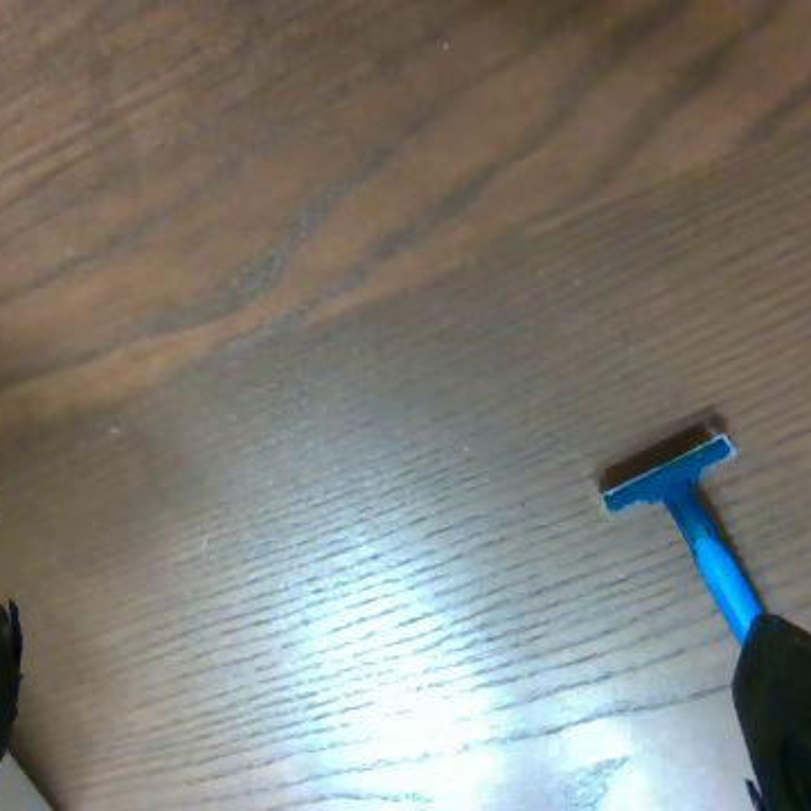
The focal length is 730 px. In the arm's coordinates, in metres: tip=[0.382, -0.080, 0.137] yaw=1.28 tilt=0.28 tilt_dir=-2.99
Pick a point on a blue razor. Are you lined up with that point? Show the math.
Blue razor: at (658, 476)
Where the gripper would land: (431, 428)
Gap right in the image ≈ 0.071 m
Gap up in the image ≈ -0.011 m
Image right, in the arm's axes = (cos(yaw), sin(yaw)) = (cos(1.28), sin(1.28)) = (0.287, 0.958)
Image up, in the arm's axes = (-sin(yaw), cos(yaw)) = (-0.958, 0.287)
Move = gap right * image right + gap up * image up = 0.071 * (0.287, 0.958) + (-0.011) * (-0.958, 0.287) = (0.031, 0.065) m
Goal = tip + move = (0.382, -0.080) + (0.031, 0.065) = (0.413, -0.015) m
Distance to move = sqrt(0.031^2 + 0.065^2) = 0.072 m
Lined up (within 0.02 m)? 0.072 >= 0.02, so no
